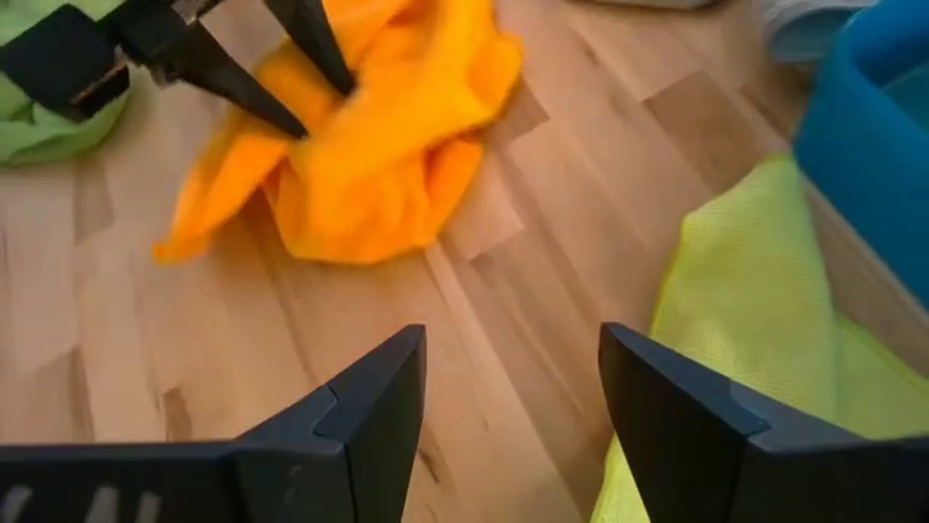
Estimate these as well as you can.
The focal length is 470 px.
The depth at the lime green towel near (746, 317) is 8.1 inches.
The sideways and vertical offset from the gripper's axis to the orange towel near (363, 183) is 2.6 inches to the left and 0.3 inches up.
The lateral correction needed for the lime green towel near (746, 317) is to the right.
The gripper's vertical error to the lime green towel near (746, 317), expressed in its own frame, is 1.5 inches down.
